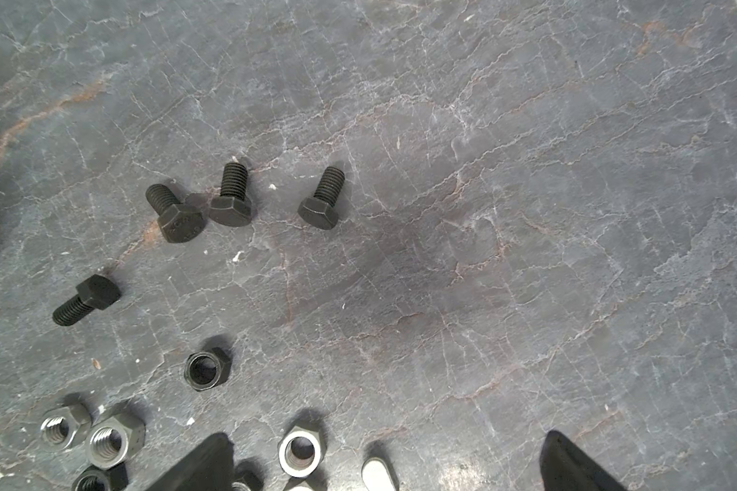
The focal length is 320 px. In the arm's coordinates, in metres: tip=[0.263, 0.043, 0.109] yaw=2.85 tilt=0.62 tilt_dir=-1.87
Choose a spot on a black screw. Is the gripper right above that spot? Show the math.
Black screw: pixel (97, 292)
Spot straight below the gripper: (382, 390)
Gap right in the picture ≈ -0.162 m
Gap up in the picture ≈ 0.055 m
Picture right, in the arm's axes = (cos(yaw), sin(yaw)) = (cos(2.85), sin(2.85)) = (-0.958, 0.287)
Picture up, in the arm's axes = (-sin(yaw), cos(yaw)) = (-0.287, -0.958)
Move = gap right × picture right + gap up × picture up = -0.162 × (-0.958, 0.287) + 0.055 × (-0.287, -0.958) = (0.139, -0.099) m
Goal = tip + move = (0.263, 0.043) + (0.139, -0.099) = (0.402, -0.056) m
Length of the move = √(0.139² + (-0.099)²) = 0.171 m
Lined up (within 0.02 m)? 0.171 ≥ 0.02, so no
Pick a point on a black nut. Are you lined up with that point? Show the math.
Black nut: pixel (205, 363)
Spot straight below the gripper: (382, 390)
Gap right in the picture ≈ -0.105 m
Gap up in the picture ≈ 0.016 m
Picture right, in the arm's axes = (cos(yaw), sin(yaw)) = (cos(2.85), sin(2.85)) = (-0.958, 0.287)
Picture up, in the arm's axes = (-sin(yaw), cos(yaw)) = (-0.287, -0.958)
Move = gap right × picture right + gap up × picture up = -0.105 × (-0.958, 0.287) + 0.016 × (-0.287, -0.958) = (0.096, -0.045) m
Goal = tip + move = (0.263, 0.043) + (0.096, -0.045) = (0.359, -0.002) m
Length of the move = √(0.096² + (-0.045)²) = 0.106 m
Lined up (within 0.02 m)? 0.106 ≥ 0.02, so no
